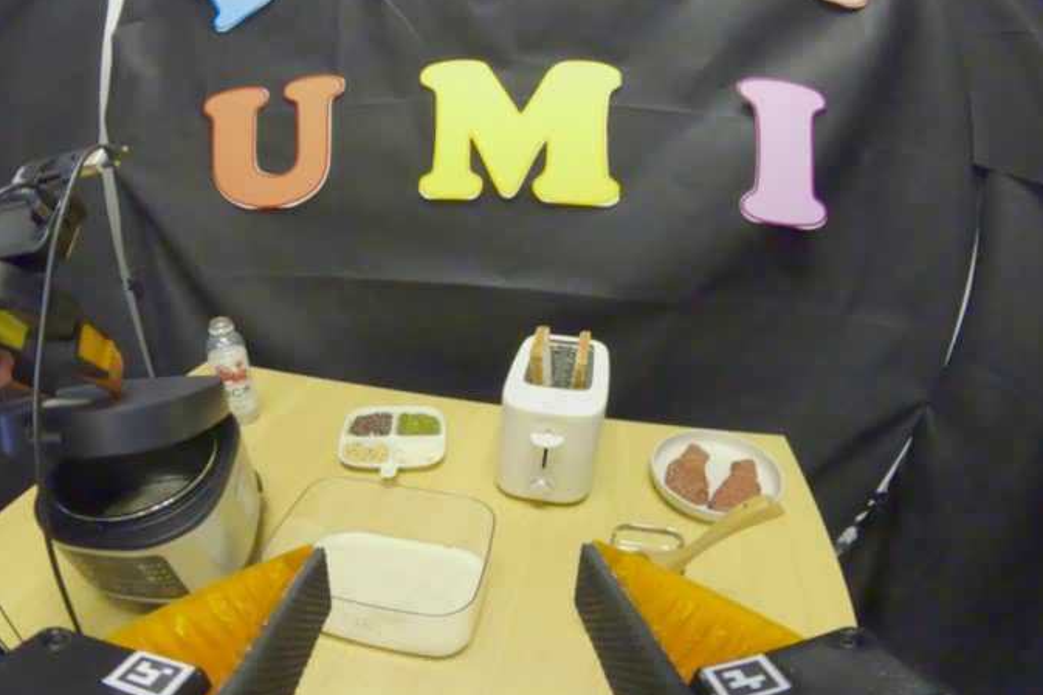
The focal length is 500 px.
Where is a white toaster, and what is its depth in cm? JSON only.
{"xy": [549, 419], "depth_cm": 55.5}
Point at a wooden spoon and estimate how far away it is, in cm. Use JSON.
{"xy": [757, 509], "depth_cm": 31.8}
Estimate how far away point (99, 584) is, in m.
0.332
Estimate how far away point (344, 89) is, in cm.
78.1
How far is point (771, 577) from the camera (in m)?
0.451
